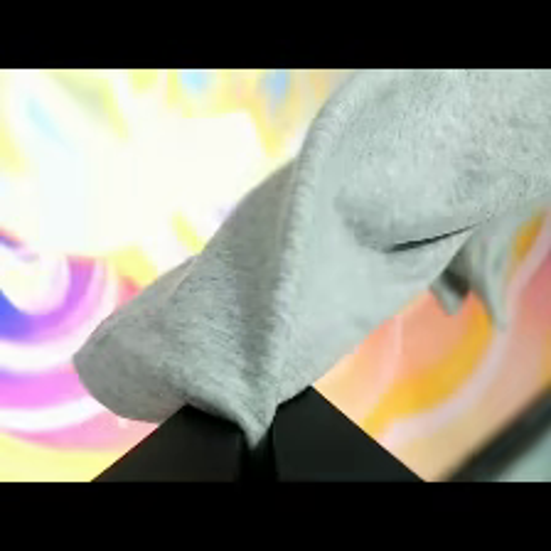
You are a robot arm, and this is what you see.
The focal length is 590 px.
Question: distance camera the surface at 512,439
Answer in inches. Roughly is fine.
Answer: 24 in

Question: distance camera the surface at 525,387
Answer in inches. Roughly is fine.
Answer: 24 in

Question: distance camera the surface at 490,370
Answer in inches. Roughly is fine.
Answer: 24 in

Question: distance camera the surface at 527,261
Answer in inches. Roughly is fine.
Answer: 25 in

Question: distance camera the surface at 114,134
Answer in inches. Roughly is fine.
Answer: 18 in

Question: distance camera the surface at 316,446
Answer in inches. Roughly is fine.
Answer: 4 in

